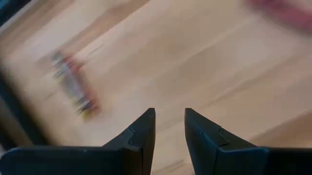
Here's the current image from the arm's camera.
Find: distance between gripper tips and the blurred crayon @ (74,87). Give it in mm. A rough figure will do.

180 millimetres

